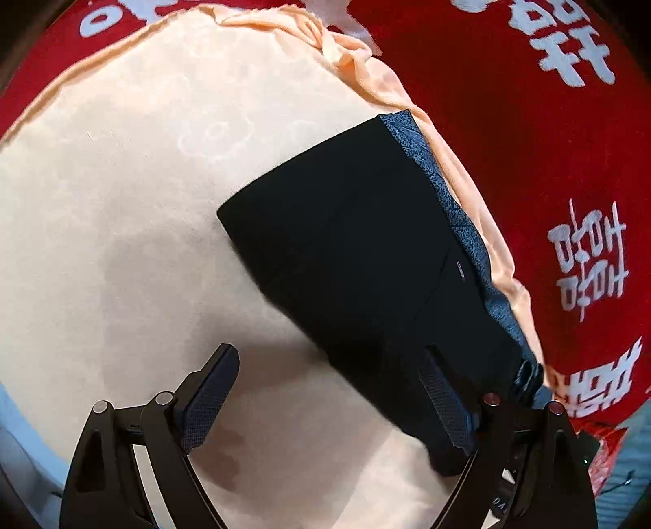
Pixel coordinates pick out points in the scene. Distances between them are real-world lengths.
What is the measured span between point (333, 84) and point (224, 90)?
10.7cm

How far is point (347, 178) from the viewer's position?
0.174 metres

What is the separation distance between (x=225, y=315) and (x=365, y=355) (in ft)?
0.328

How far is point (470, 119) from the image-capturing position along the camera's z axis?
0.211m

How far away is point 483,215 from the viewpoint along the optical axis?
274 millimetres

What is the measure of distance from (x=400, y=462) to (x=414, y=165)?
280 millimetres

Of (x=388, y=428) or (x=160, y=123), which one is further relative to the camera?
(x=388, y=428)

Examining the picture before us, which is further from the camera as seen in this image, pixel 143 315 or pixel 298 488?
pixel 298 488

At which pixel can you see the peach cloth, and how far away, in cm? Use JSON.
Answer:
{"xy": [143, 204], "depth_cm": 11.3}

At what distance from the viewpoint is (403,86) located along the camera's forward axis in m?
0.225

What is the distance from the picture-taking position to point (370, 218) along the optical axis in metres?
0.179

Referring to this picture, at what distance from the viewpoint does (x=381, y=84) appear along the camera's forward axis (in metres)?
0.206

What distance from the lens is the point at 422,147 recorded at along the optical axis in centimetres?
20.6

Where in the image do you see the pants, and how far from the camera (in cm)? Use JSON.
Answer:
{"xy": [366, 252], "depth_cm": 17.5}

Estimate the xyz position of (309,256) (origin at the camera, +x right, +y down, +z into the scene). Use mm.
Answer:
(-10, -13, 157)

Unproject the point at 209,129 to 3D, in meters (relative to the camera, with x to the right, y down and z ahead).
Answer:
(-0.079, -0.101, 0.136)

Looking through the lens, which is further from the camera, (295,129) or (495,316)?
(495,316)

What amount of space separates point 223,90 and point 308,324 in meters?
0.187

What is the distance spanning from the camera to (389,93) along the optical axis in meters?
0.212
